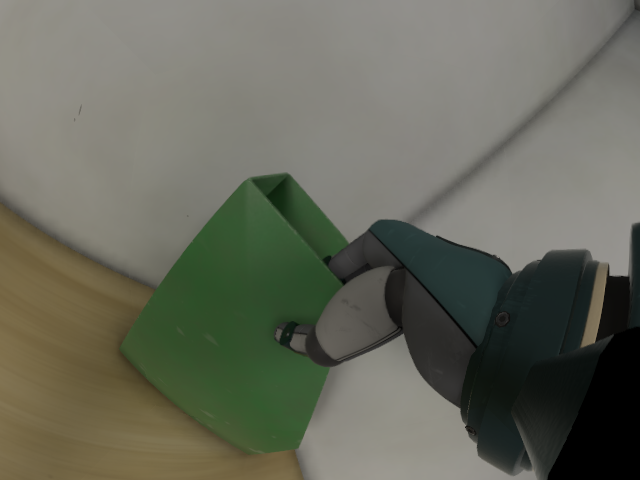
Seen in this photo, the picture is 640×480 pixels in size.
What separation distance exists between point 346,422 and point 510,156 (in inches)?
20.91

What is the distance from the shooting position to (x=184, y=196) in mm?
262

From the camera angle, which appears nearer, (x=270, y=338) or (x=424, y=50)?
(x=270, y=338)

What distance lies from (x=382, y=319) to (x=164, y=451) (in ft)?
1.115

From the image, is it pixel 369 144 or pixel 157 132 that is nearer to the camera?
pixel 157 132

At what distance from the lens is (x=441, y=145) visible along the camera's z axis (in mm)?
314

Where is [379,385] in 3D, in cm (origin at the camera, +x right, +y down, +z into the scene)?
(9.0, 21.9, 31.6)

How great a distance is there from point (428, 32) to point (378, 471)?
1.933 feet

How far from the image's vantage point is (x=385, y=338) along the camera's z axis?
0.277 feet

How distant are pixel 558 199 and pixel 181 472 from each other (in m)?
0.655

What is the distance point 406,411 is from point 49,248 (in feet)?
1.876

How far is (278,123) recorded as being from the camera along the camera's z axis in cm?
23.9

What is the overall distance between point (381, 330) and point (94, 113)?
0.316 meters

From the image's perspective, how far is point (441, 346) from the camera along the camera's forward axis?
0.055 m

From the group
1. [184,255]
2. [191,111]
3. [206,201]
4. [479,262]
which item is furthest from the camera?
[206,201]

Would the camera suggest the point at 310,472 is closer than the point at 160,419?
No

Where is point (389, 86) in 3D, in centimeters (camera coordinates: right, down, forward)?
(8.1, -17.8, 23.7)

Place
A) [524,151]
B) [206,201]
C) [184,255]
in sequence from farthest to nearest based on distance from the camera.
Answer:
[524,151] → [206,201] → [184,255]

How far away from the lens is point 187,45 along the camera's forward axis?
15.2cm

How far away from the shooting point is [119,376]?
0.674ft

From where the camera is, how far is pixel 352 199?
0.342m

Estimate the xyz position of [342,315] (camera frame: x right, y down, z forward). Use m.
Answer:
(0.009, 0.029, 0.090)

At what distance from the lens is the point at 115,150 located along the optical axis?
7.52 inches
